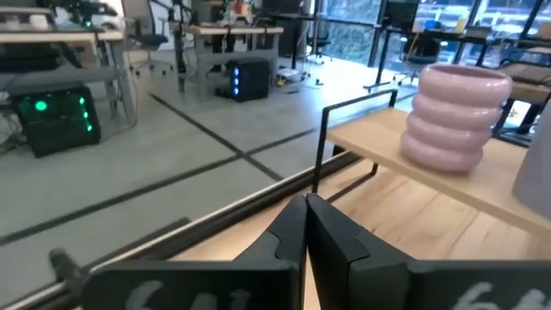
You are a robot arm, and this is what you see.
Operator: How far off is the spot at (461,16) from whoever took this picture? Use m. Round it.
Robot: 3.6 m
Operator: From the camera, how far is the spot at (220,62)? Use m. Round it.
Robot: 3.2 m
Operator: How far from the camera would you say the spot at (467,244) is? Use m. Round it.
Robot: 0.4 m
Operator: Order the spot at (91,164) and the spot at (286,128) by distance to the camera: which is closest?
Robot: The spot at (91,164)
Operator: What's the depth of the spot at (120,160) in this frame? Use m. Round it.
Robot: 2.0 m
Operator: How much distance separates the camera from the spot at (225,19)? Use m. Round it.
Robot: 3.1 m
